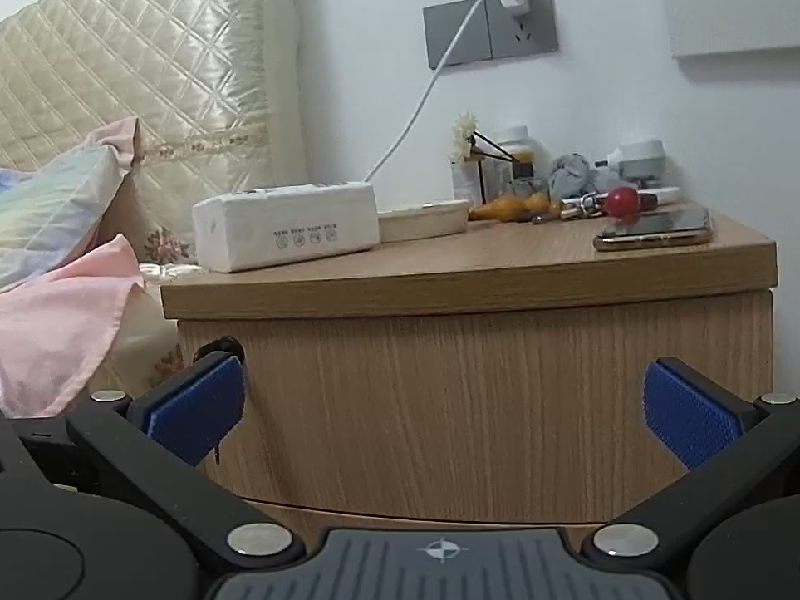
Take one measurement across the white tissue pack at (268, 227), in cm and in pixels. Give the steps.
Actual size ≈ 15.0 cm
Edge pixels: (195, 238), (377, 212)
Size in pixels = √((377 − 195)² + (238 − 212)²) = 184 px
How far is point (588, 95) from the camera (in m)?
0.74
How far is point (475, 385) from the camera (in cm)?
35.1
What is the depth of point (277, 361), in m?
0.39
